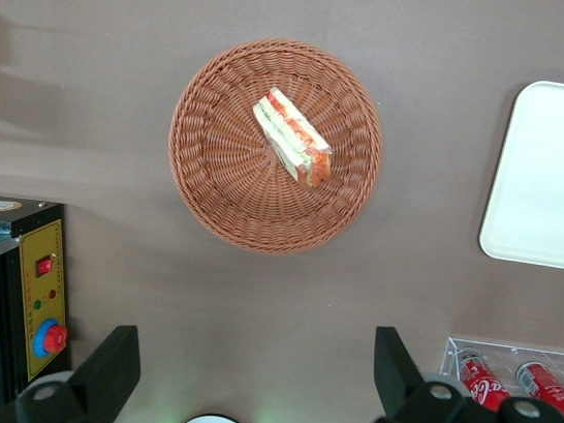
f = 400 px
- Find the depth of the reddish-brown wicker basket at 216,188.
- 24.1 inches
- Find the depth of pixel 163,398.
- 28.6 inches
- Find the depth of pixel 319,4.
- 21.6 inches
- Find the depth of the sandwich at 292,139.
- 19.3 inches
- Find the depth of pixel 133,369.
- 5.8 inches
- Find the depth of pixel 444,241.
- 24.4 inches
